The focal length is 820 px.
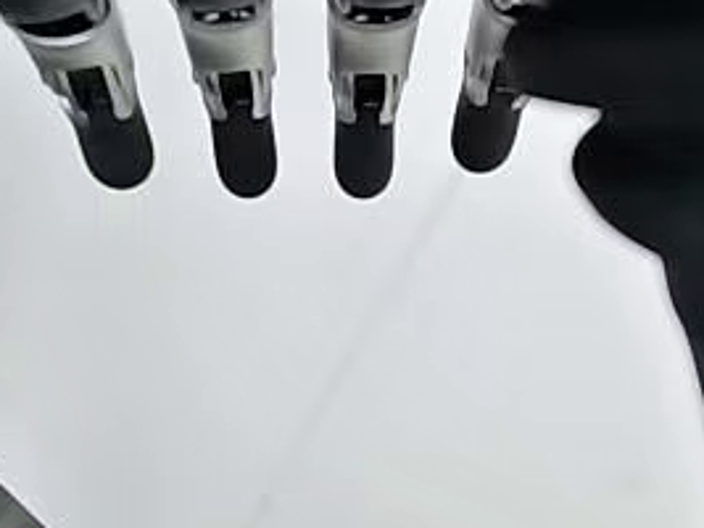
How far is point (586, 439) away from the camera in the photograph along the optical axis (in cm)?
50.3

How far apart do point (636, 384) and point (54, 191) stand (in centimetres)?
48.3

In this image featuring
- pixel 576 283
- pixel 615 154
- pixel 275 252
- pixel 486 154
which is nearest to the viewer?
pixel 615 154

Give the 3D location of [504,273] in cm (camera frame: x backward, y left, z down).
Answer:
(-51.0, -9.6, 0.6)

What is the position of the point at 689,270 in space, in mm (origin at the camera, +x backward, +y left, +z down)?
(-70, -29, 1)

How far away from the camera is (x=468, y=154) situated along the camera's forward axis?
180 millimetres

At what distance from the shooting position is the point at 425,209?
0.531 meters

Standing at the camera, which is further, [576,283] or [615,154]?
[576,283]

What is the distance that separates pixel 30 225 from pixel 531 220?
0.442 metres

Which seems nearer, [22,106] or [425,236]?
[425,236]

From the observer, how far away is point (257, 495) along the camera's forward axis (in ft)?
2.253

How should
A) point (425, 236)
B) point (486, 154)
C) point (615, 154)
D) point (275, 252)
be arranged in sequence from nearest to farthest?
point (615, 154) < point (486, 154) < point (425, 236) < point (275, 252)

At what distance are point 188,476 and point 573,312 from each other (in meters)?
0.393

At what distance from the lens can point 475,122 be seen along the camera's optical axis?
0.169 metres

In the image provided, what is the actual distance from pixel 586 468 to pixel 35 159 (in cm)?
49.3

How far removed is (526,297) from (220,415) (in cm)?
30.4

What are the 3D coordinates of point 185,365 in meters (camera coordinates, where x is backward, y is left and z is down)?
(-0.690, 0.139, 0.086)

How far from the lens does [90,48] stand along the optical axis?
0.442 feet

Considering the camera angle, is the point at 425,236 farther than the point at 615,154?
Yes

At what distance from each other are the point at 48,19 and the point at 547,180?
38.6 centimetres

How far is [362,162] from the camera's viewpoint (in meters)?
0.189

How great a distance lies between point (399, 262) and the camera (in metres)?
0.554

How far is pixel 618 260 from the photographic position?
464mm
